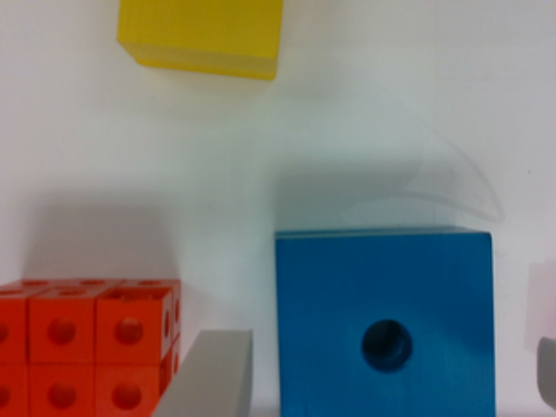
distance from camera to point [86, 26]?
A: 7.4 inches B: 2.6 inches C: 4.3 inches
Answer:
A
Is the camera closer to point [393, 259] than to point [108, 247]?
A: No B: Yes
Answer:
B
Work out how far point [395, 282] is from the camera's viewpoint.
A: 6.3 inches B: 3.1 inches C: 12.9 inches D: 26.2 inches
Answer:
A
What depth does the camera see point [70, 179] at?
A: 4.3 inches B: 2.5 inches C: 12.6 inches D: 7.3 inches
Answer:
D
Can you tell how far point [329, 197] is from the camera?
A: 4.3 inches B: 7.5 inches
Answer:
B
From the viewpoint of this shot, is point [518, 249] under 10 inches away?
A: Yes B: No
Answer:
A
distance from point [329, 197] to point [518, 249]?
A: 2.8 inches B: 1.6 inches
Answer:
A
